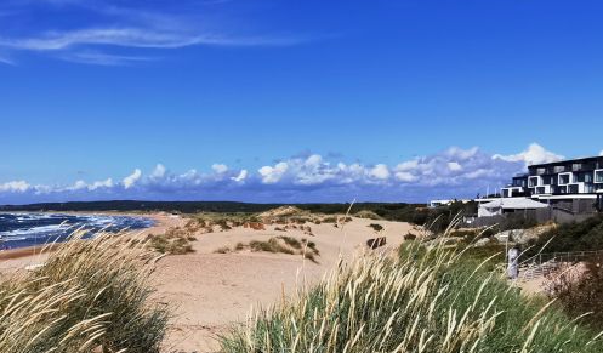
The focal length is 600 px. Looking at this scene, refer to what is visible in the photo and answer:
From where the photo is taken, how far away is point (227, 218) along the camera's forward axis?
4887 cm

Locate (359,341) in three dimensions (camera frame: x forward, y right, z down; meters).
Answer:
(3.92, 0.34, 1.05)

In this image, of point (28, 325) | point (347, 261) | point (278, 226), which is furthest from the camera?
point (278, 226)

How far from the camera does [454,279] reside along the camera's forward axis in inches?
238

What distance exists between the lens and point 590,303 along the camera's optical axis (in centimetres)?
869

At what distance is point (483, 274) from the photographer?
23.6ft

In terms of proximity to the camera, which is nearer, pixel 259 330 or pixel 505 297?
pixel 259 330

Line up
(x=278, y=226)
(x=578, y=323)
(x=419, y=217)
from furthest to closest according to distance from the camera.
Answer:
(x=419, y=217) > (x=278, y=226) > (x=578, y=323)

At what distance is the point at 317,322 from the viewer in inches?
170

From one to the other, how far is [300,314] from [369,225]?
128 ft

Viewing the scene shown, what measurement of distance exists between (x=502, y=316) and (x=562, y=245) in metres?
18.6

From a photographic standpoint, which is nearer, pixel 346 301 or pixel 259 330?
pixel 346 301

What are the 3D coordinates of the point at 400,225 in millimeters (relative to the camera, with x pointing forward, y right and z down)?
(44417, 6652, 3480)

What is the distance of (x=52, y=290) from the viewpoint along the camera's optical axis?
483 centimetres

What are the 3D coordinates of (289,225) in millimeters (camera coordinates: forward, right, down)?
(42037, -1054, 3409)

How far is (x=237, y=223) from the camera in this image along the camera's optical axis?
133 ft

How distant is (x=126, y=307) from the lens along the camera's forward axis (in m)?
6.08

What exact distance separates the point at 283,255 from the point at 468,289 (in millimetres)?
19127

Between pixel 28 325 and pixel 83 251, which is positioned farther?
pixel 83 251

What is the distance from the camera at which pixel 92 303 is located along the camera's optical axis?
5.40 metres

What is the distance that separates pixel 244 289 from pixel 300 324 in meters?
11.6

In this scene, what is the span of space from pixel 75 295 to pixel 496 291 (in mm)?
3996

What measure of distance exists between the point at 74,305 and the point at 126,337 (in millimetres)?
873
